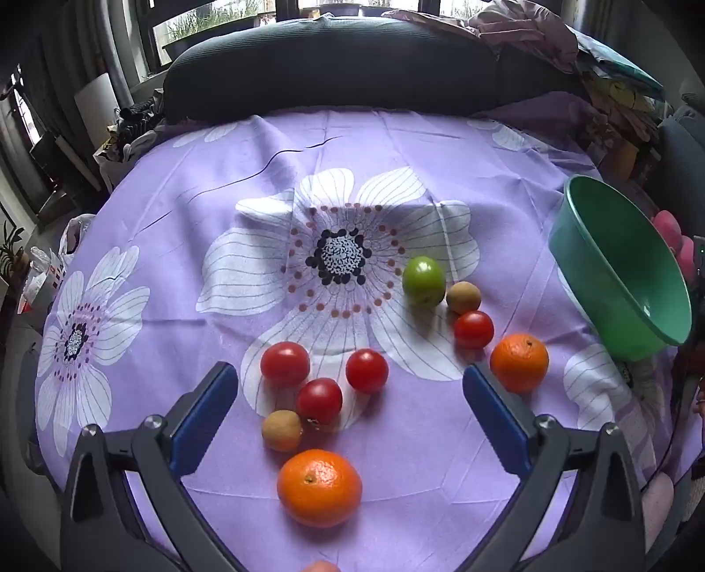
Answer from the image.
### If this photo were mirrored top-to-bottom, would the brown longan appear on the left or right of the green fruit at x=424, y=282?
Left.

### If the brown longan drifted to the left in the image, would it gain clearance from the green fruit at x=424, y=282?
Yes.

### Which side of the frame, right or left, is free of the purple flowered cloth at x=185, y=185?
Right.

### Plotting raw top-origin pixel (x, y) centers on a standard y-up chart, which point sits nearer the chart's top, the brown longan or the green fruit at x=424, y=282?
The brown longan.

